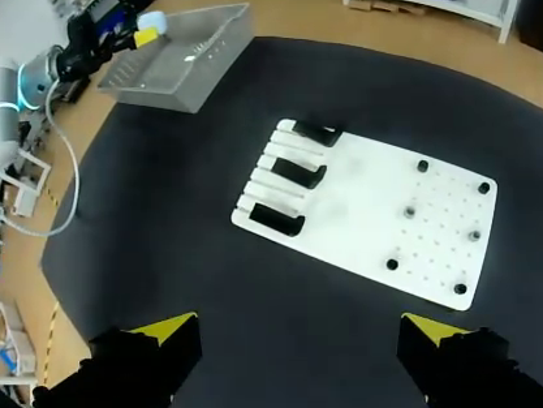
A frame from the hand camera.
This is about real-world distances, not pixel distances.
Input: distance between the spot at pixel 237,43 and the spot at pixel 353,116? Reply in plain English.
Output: Measured in 3D, the distance from the spot at pixel 237,43 to the spot at pixel 353,116 is 28.1 cm.
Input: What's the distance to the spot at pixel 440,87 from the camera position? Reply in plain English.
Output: From where the picture was taken, the spot at pixel 440,87 is about 31.9 cm away.
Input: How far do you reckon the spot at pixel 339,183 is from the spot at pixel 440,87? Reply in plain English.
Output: The Euclidean distance from the spot at pixel 339,183 to the spot at pixel 440,87 measures 21.8 cm.
